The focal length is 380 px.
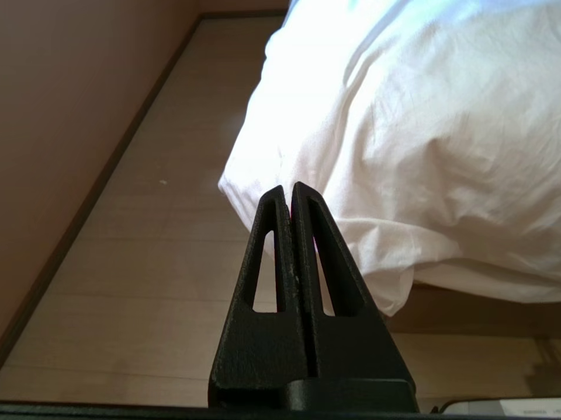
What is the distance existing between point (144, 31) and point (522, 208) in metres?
1.60

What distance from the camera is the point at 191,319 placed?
3.023 ft

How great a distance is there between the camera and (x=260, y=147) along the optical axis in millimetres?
530

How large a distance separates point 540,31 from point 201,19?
2093 millimetres

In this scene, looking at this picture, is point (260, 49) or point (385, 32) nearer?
point (385, 32)

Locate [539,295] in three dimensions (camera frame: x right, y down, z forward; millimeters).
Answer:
(375, 125, 581)

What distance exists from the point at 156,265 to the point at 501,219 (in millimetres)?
839

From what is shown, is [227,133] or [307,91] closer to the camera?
[307,91]

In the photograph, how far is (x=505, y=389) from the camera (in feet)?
2.56

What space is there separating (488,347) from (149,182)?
3.440 feet

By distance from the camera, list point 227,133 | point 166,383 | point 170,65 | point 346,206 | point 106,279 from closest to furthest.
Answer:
point 346,206
point 166,383
point 106,279
point 227,133
point 170,65

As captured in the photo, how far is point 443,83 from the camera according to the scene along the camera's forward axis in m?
0.46

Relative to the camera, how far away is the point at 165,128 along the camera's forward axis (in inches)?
57.57

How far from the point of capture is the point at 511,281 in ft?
1.88

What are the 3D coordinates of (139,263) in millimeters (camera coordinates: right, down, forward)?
(-394, 149, 1044)

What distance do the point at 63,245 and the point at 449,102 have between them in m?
1.05

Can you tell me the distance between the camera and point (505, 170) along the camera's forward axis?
44.5cm

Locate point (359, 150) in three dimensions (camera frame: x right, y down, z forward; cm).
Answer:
(9.0, -7.0, 45.7)

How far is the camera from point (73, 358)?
0.86 meters

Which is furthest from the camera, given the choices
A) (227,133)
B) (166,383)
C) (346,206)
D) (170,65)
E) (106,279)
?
(170,65)

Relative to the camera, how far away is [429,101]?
17.93 inches

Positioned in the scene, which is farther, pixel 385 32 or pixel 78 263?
pixel 78 263

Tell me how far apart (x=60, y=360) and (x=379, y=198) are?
83.7cm
